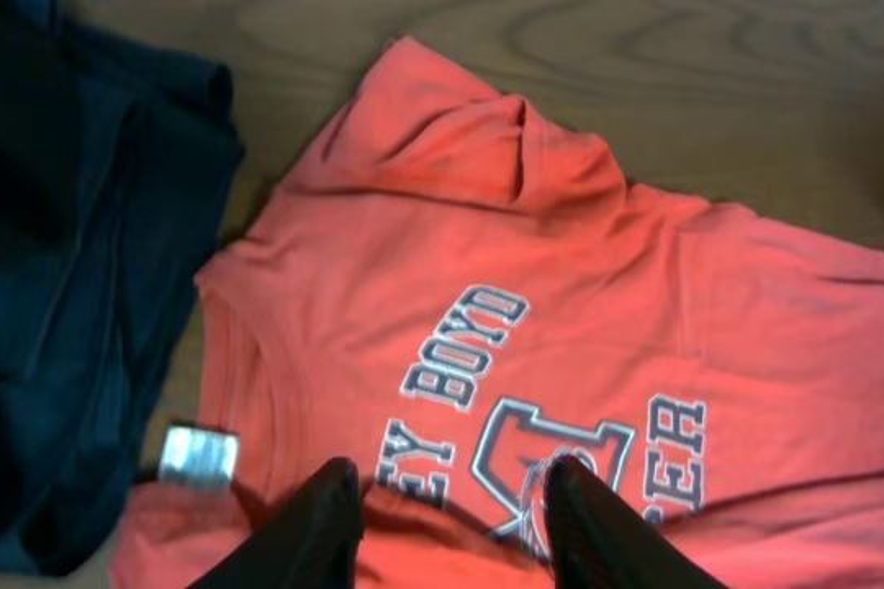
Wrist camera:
Is the orange-red garment seen at (485, 310) rightward of where the gripper currently is? (yes/no)
Answer:
Yes
Give the straight-line distance between the black garment seen at (54, 329) and the tool tip. In cm, please.
Answer:
Approximately 20.3 cm
Suppose you drive the end effector forward by 56 cm. Would you still come up short of the orange-red garment seen at (485, 310)? (yes/no)
Answer:
No
